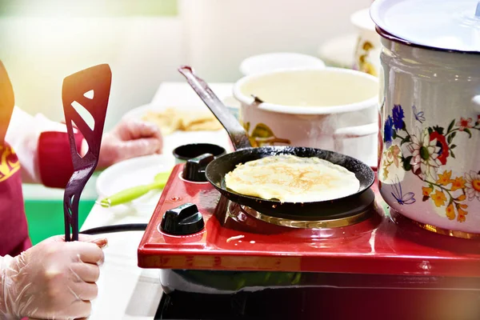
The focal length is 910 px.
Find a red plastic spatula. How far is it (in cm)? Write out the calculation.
Position in the image: (90, 126)
Endpoints: (70, 240), (92, 67)
Size in pixels = sqrt((92 - 70)**2 + (240 - 67)**2) = 174 px
Actual size ~ 20.8 cm
Depth = focal length * actual size / size in pixels = 910 * 20.8 / 174 = 108.8 cm
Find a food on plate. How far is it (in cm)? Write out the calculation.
Position in the image: (292, 178)
Endpoints: (225, 177), (359, 182)
Size in pixels = sqrt((359 - 225)**2 + (182 - 177)**2) = 134 px
Actual size ~ 17.3 cm
Depth = focal length * actual size / size in pixels = 910 * 17.3 / 134 = 117.5 cm
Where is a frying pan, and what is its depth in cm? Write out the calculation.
Position in the image: (270, 150)
Endpoints: (178, 70), (354, 210)
Size in pixels = sqrt((354 - 178)**2 + (210 - 70)**2) = 225 px
Actual size ~ 29.6 cm
Depth = focal length * actual size / size in pixels = 910 * 29.6 / 225 = 119.7 cm
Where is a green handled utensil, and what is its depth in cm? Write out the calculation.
Position in the image: (135, 191)
Endpoints: (100, 205), (170, 174)
Size in pixels = sqrt((170 - 100)**2 + (205 - 174)**2) = 77 px
Actual size ~ 12.1 cm
Depth = focal length * actual size / size in pixels = 910 * 12.1 / 77 = 143.0 cm
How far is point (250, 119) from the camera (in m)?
1.365
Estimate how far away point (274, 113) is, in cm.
133.2
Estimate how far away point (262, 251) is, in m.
1.052
